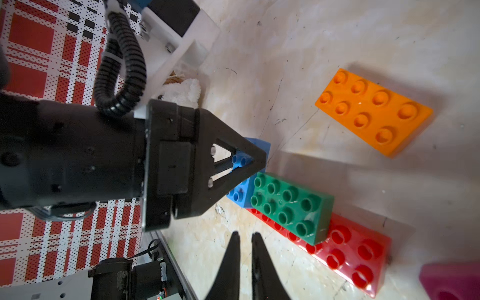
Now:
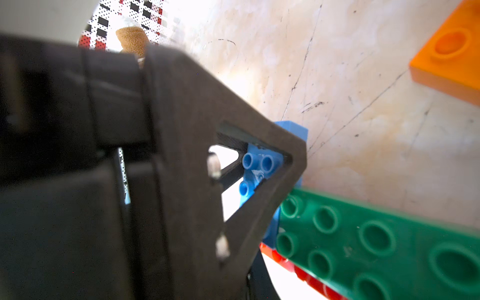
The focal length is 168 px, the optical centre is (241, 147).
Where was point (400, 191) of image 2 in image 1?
[316, 167]
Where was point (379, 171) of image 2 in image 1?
[309, 157]
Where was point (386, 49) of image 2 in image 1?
[314, 92]
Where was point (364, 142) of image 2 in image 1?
[303, 142]
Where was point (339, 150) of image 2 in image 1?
[292, 147]
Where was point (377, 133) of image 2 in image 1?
[309, 137]
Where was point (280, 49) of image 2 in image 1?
[264, 82]
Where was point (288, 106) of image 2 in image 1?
[268, 120]
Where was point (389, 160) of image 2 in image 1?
[313, 152]
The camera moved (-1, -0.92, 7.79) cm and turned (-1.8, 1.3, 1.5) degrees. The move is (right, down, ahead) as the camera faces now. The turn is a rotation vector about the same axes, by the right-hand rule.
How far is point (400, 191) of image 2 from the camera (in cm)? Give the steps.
In image 1: (316, 167)
Lens distortion: small
Without the rotation = (316, 167) rotated by (1.8, -1.3, -1.5) degrees = (312, 160)
Shift in x = 312 - 400 = -88 px
Pixels from centre = 312 - 241 = 71 px
Depth = (focal length * move right - pixels from centre * move ahead) / shift = (168 * (-1) - 71 * 7.79) / (-88) = (-168 - 553.09) / (-88) = -721.09 / (-88) = 8.2 cm
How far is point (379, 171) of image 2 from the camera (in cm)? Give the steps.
In image 1: (309, 157)
Lens distortion: small
Without the rotation = (309, 157) rotated by (1.8, -1.3, -1.5) degrees = (305, 150)
Shift in x = 305 - 379 = -74 px
Pixels from centre = 305 - 241 = 64 px
Depth = (focal length * move right - pixels from centre * move ahead) / shift = (168 * (-1) - 64 * 7.79) / (-74) = (-168 - 498.56) / (-74) = -666.56 / (-74) = 9.0 cm
